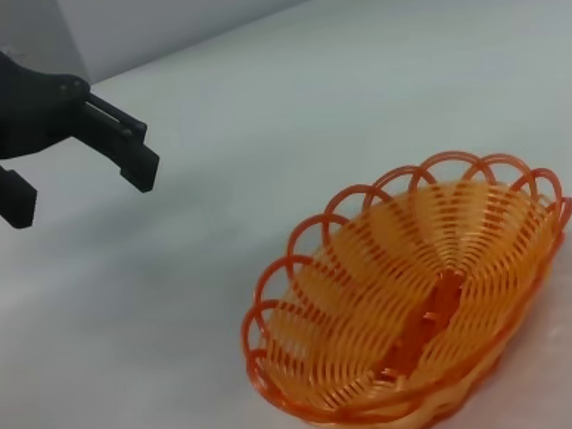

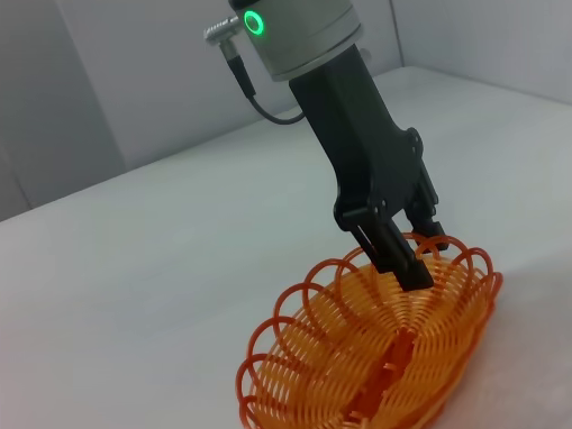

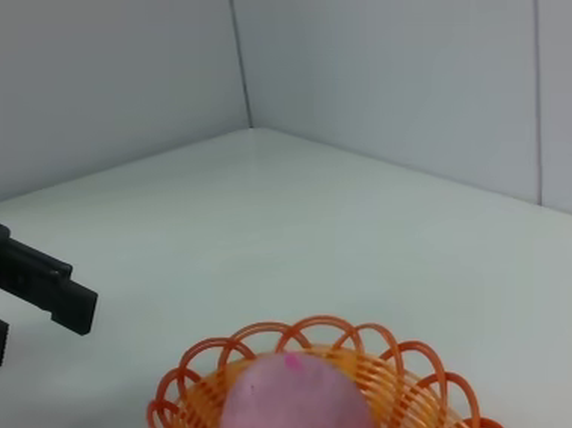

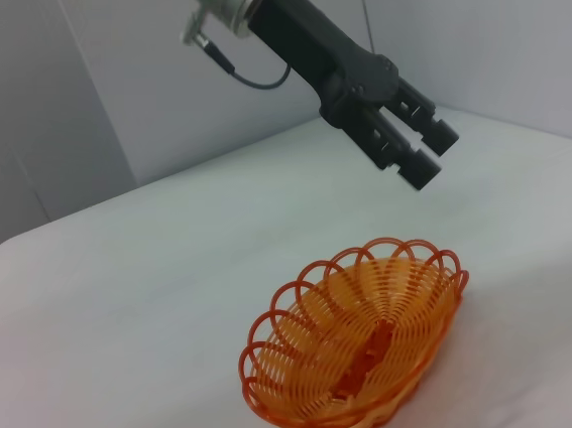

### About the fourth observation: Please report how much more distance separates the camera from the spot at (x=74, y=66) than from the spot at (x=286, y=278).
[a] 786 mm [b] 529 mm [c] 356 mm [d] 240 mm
b

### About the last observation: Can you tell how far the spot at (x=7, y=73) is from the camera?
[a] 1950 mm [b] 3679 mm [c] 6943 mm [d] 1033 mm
d

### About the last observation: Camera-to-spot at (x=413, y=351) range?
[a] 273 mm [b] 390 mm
b

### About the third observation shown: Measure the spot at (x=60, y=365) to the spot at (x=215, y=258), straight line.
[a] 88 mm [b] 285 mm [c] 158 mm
c

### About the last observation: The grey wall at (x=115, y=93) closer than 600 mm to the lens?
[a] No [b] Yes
a

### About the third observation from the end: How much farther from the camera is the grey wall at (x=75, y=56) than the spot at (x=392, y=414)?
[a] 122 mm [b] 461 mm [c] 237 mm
b

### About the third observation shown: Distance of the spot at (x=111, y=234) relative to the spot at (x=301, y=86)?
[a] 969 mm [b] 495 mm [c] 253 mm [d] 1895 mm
c

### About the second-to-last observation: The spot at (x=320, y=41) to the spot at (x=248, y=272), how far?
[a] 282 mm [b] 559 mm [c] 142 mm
a

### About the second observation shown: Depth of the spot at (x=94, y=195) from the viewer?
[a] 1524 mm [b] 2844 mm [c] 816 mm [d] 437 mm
c

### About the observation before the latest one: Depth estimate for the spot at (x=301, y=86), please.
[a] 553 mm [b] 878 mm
b

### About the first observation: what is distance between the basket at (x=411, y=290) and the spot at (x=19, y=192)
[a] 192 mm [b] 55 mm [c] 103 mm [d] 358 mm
a

